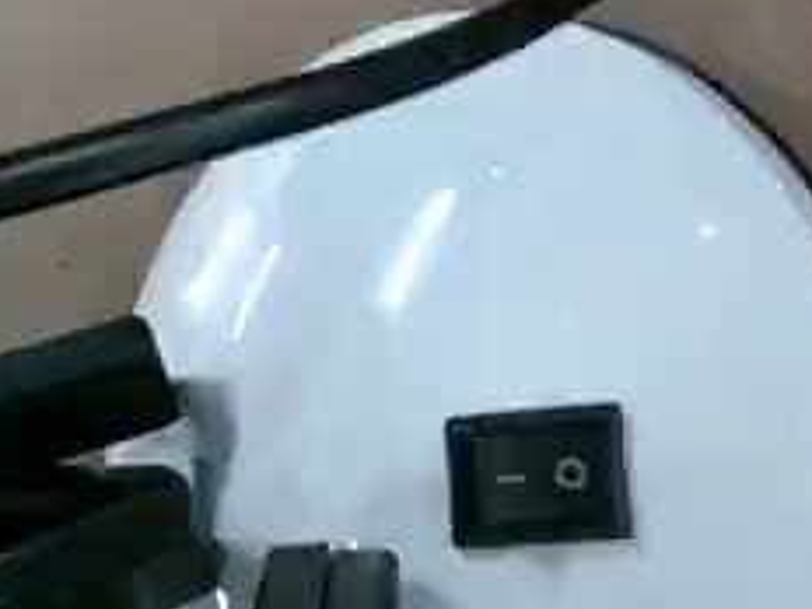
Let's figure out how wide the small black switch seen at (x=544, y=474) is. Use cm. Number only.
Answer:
1.6
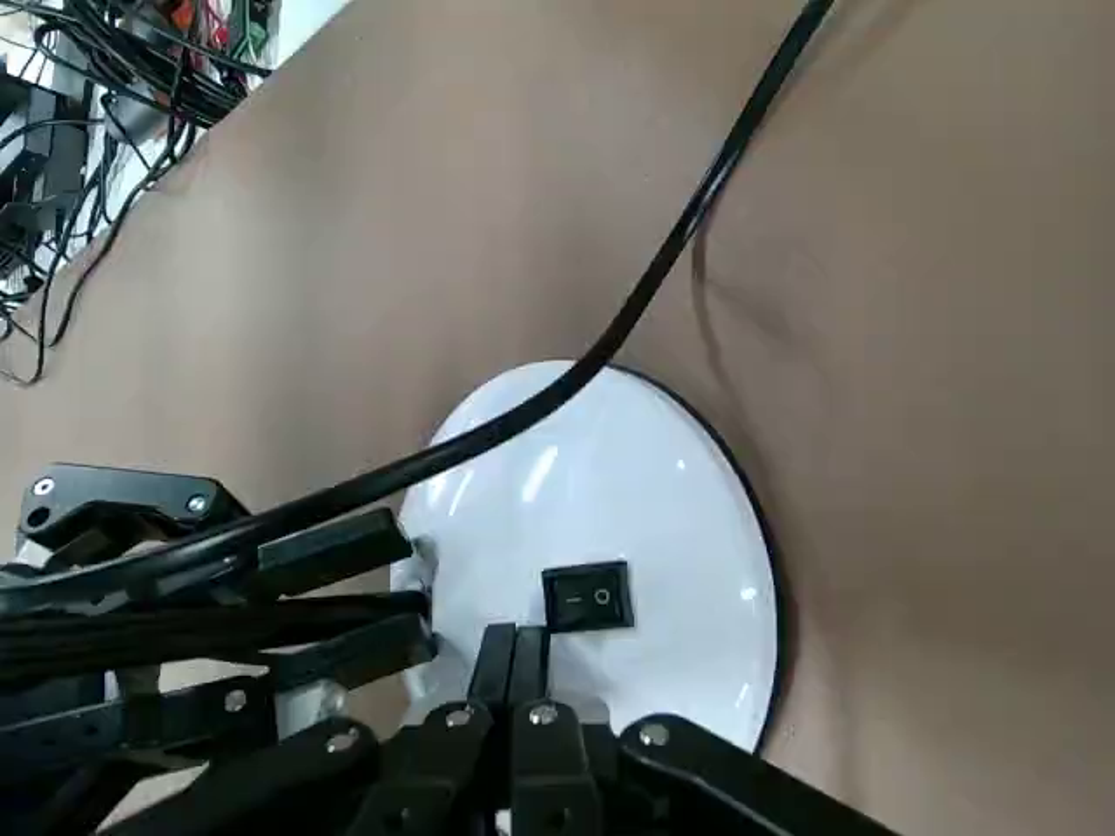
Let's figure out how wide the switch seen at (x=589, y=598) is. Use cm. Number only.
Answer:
1.7
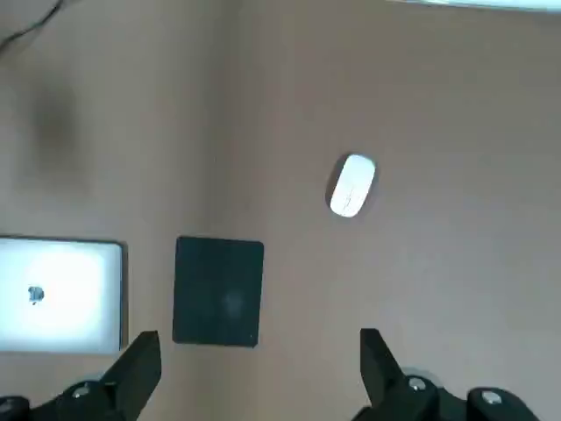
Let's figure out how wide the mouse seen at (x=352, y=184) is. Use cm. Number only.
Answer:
6.1
